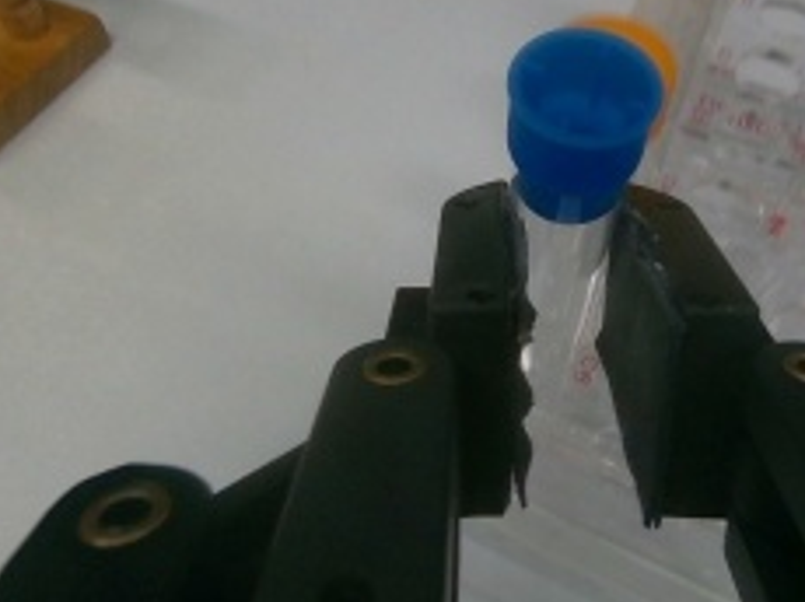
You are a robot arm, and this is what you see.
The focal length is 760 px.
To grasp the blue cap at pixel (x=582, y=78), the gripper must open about 1.4 cm.
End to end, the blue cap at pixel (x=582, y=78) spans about 2.1 cm.
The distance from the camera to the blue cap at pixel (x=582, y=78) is 8.0 cm.
